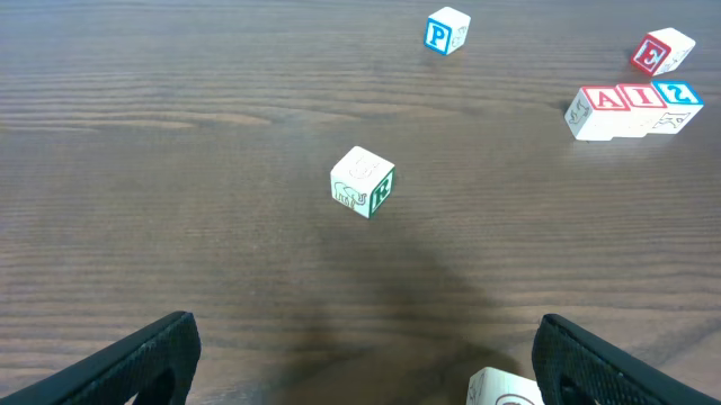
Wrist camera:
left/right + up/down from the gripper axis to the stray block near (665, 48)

10.8 inches right, then 2.1 inches up

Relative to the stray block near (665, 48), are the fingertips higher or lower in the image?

Lower

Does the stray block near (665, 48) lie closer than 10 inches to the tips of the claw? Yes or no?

No

